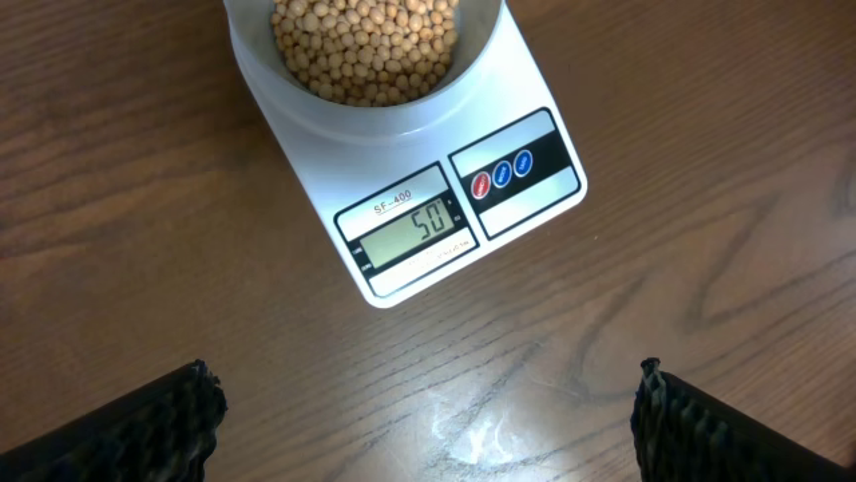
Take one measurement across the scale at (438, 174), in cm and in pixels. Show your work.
Real span: about 15.0 cm
Edges: (291, 163), (522, 38)
Span in pixels = sqrt((522 - 291)^2 + (163 - 38)^2) = 263 px
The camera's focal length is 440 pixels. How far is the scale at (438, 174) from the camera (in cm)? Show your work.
Distance = focal length * real span / span in pixels = 440 * 15.0 / 263 = 25.1 cm
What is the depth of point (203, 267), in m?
0.249
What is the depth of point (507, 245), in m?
0.274
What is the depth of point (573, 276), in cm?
28.0
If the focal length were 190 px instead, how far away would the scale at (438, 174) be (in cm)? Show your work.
Distance = focal length * real span / span in pixels = 190 * 15.0 / 263 = 10.8 cm
